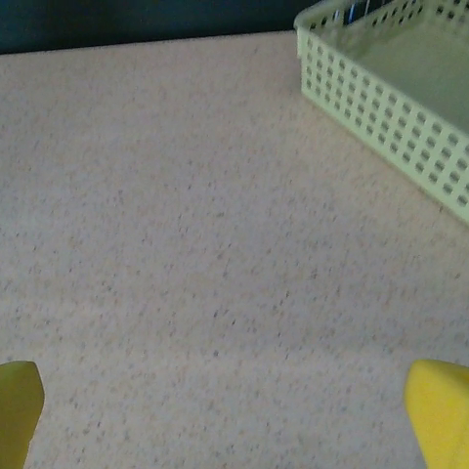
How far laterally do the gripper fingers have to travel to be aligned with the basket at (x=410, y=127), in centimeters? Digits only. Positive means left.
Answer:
-15.7
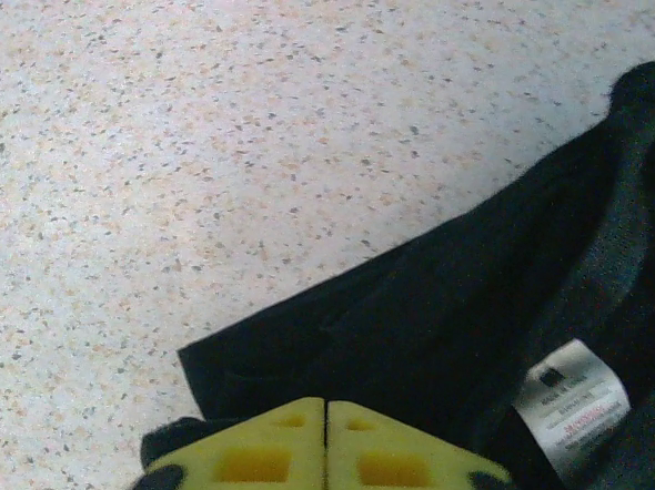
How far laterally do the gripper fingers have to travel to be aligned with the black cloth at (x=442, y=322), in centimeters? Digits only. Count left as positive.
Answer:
-4.0
